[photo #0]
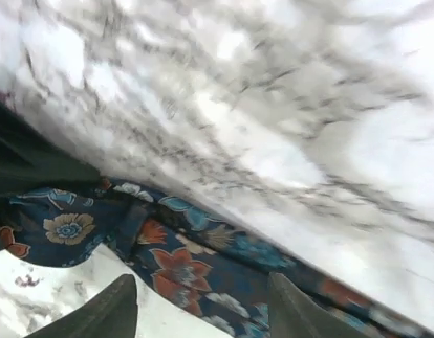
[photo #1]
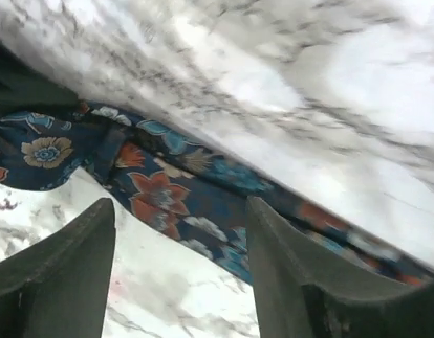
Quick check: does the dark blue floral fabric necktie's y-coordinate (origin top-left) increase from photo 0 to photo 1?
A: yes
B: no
B: no
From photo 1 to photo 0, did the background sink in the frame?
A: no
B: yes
B: yes
